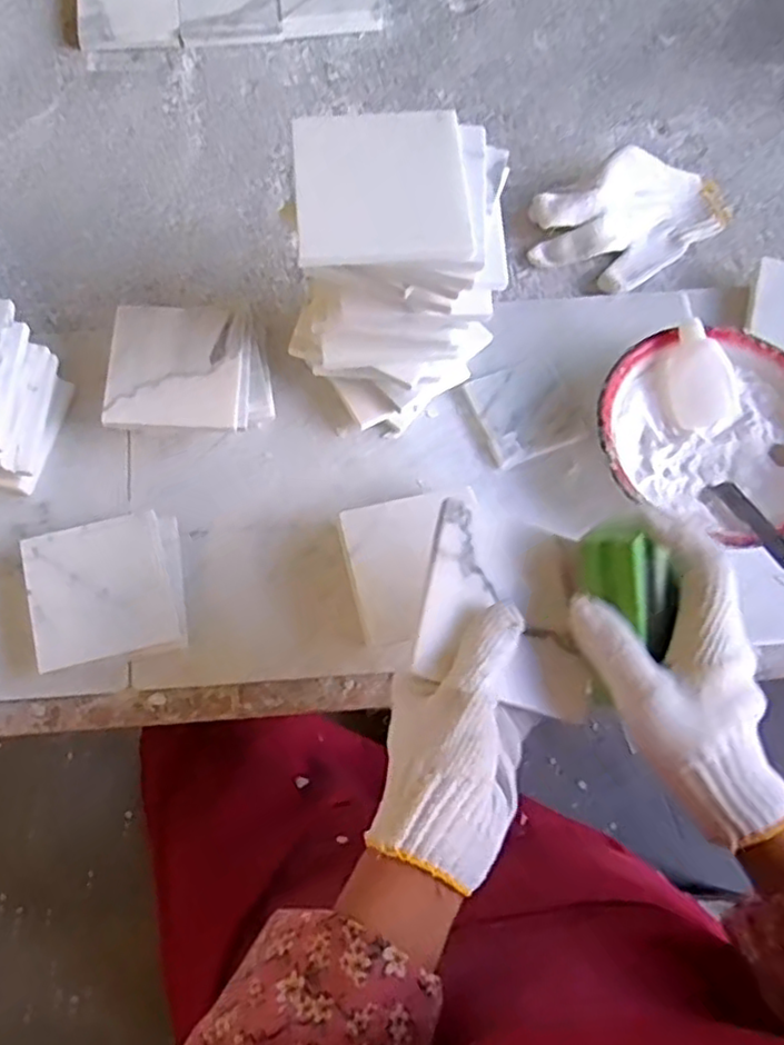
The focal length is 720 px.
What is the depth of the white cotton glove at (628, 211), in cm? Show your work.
Edges: (534, 266), (699, 175)
Real size ≈ 16.6 cm
Apparent size = √((699 - 534)² + (266 - 175)²) = 188 px
Distance from the camera = focal length · real size / apparent size = 720 · 16.6 / 188 = 63.6 cm
